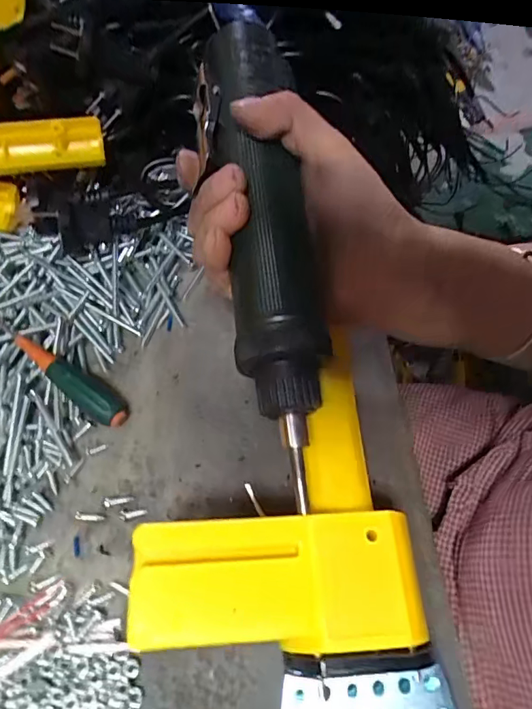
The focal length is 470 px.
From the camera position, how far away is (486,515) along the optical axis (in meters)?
0.356

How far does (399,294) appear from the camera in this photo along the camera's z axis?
23.0 centimetres

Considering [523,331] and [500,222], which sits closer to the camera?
[523,331]

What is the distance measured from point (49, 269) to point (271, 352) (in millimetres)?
176

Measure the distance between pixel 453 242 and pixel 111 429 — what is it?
0.210 meters

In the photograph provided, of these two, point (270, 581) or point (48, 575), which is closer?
point (270, 581)

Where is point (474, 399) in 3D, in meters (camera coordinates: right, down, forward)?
(0.206, 0.044, 0.466)

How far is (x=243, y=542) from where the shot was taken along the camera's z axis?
0.603ft

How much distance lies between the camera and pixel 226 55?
9.64 inches

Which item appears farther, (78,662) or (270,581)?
(78,662)

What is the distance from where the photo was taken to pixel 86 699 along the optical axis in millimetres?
200

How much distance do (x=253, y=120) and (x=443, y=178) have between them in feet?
1.255

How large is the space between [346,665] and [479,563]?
211 mm

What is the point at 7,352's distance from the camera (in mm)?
280

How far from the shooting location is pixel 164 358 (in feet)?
0.967

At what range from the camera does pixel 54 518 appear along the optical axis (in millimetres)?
243

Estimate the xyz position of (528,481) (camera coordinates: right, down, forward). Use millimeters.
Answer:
(192, 93, 346)

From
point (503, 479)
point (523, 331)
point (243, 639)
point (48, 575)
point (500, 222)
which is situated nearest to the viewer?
point (243, 639)

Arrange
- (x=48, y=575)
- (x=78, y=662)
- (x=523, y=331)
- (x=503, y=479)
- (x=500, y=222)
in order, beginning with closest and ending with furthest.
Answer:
(x=78, y=662)
(x=48, y=575)
(x=523, y=331)
(x=503, y=479)
(x=500, y=222)

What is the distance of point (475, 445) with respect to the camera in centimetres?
43.2

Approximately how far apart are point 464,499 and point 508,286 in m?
0.204

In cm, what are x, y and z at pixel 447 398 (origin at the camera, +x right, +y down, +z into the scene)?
(18.0, 4.4, 46.9)

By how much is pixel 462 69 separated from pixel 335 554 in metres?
0.573
